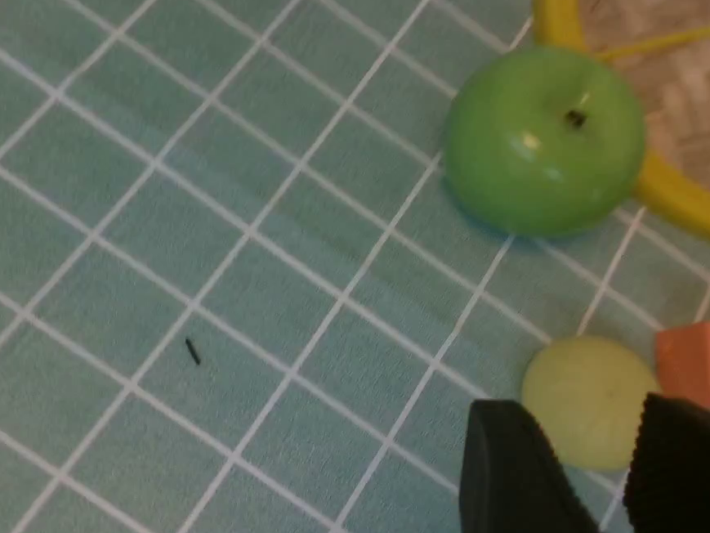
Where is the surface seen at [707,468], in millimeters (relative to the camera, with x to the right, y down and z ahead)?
(46, 27, 102)

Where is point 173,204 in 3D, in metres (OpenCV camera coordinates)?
(-0.074, -0.025, 0.297)

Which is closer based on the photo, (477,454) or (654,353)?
(477,454)

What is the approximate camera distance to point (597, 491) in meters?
0.32

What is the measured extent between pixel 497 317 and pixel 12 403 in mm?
200

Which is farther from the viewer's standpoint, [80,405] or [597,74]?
[597,74]

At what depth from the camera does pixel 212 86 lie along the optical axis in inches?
12.46

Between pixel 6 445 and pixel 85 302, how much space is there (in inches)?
2.28

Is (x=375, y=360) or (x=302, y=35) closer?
(x=375, y=360)

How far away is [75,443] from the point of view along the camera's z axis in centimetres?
26.3

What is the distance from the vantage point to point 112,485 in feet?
0.86

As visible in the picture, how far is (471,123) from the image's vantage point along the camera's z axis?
0.29 m

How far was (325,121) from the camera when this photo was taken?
0.33m

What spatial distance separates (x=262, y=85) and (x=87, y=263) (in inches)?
4.32

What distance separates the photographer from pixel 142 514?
264mm

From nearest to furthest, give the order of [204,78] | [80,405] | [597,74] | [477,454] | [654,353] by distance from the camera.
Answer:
[477,454] → [80,405] → [597,74] → [204,78] → [654,353]

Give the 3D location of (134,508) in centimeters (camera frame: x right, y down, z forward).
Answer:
(-8.0, 8.8, 26.4)

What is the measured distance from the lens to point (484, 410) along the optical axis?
111 mm

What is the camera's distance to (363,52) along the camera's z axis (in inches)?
13.53

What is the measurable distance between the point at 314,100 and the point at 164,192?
0.265 feet

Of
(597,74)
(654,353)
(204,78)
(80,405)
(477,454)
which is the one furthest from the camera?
(654,353)

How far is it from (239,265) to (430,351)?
8.8 centimetres

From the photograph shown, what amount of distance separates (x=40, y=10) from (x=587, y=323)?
0.27 metres
